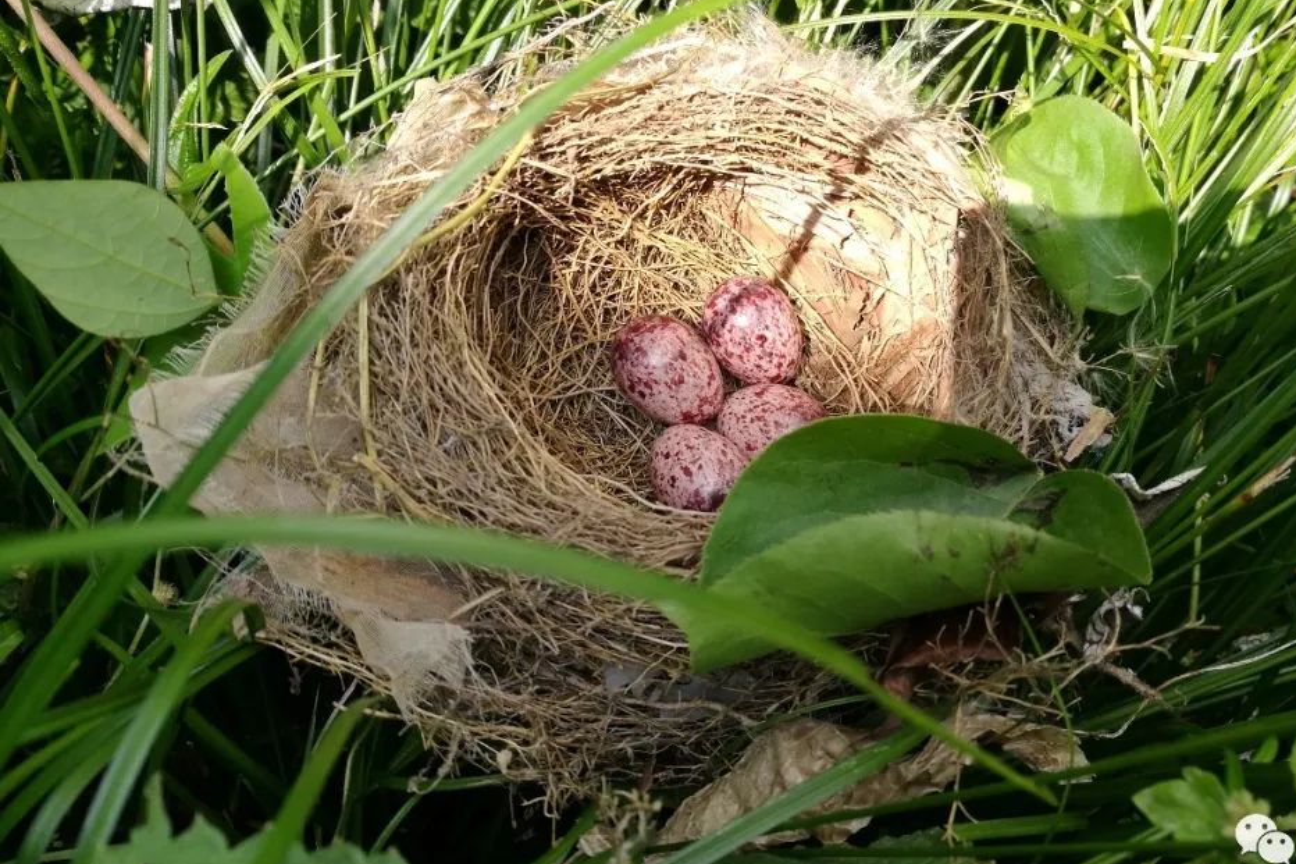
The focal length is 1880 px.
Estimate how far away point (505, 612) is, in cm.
26.9
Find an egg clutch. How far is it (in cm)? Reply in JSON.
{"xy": [698, 387], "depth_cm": 34.4}
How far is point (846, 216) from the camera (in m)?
0.340
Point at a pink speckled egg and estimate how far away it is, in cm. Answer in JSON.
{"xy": [668, 370], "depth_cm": 34.2}
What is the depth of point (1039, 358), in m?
0.302
